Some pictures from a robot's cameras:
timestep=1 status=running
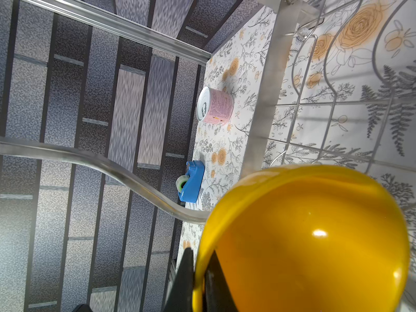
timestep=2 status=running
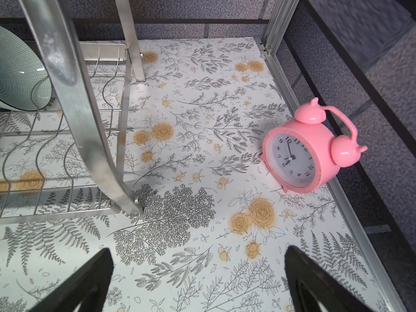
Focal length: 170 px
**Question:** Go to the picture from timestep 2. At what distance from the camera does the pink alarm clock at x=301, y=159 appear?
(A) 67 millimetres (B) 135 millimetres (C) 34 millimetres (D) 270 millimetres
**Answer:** (D)

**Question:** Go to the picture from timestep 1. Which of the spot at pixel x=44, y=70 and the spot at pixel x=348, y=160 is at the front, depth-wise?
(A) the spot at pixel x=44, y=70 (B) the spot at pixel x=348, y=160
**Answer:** (B)

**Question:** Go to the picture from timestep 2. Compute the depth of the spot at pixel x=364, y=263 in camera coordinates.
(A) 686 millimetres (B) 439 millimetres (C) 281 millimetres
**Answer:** (C)

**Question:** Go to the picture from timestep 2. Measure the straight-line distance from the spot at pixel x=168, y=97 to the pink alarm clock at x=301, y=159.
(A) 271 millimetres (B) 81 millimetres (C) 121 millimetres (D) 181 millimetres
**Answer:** (A)

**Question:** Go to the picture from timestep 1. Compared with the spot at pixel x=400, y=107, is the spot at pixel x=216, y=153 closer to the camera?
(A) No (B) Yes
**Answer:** (A)

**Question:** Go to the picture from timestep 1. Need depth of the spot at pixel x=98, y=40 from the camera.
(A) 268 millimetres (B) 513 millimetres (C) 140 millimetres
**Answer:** (B)

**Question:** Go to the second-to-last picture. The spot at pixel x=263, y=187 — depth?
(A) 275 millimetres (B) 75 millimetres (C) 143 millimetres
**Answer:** (B)

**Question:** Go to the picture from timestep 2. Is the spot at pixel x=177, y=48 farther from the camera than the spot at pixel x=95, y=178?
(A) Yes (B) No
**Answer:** (A)

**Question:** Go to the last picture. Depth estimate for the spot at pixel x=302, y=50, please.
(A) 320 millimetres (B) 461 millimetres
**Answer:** (B)

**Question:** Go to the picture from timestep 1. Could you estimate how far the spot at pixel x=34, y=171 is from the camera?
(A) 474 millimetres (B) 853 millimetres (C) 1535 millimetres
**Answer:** (A)

